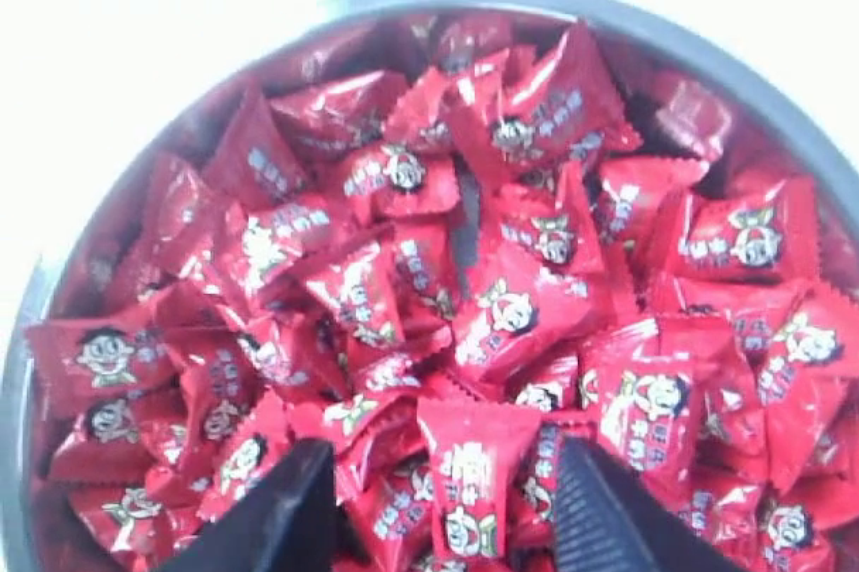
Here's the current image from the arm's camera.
> How big is the sideways gap from the hand to the bowl at (724, 105), and which way in centimeters? Digits only. Positive means right.
+6.9
> am I lined up on the red candy at (478, 439) to within 1 cm
No.
> What's the approach distance from the fingertips to the bowl at (724, 105) in centimeters? Digits only.
7.7
> The red candy at (478, 439): how far in front of the fingers, along the direction the hand points in centimeters? Digits only.
4.5
